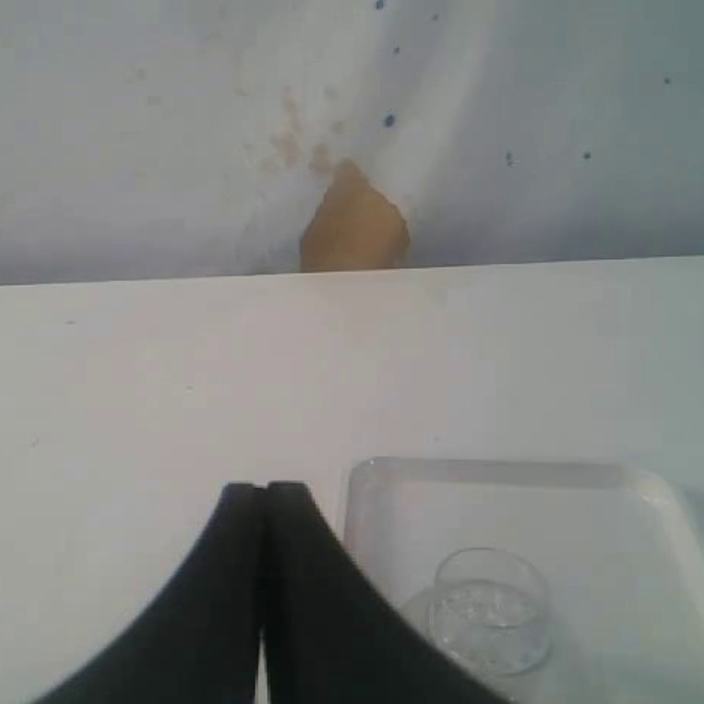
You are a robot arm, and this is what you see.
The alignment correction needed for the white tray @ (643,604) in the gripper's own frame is 17.5 centimeters right and 16.4 centimeters down.
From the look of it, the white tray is 33.8 centimeters from the camera.
